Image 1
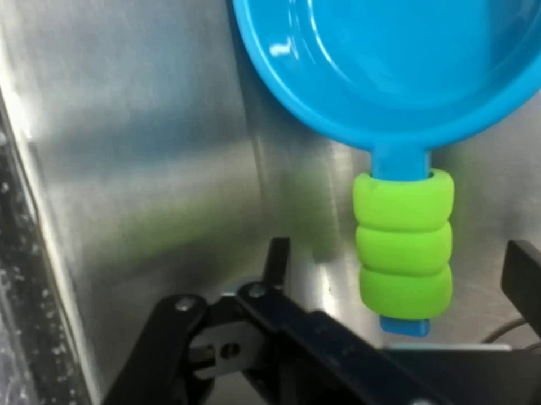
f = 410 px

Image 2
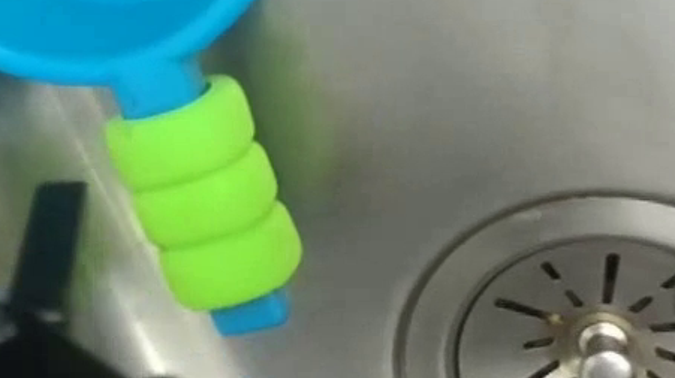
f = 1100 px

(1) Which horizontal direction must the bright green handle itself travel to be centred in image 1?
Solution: left
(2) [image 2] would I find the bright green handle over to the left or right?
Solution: left
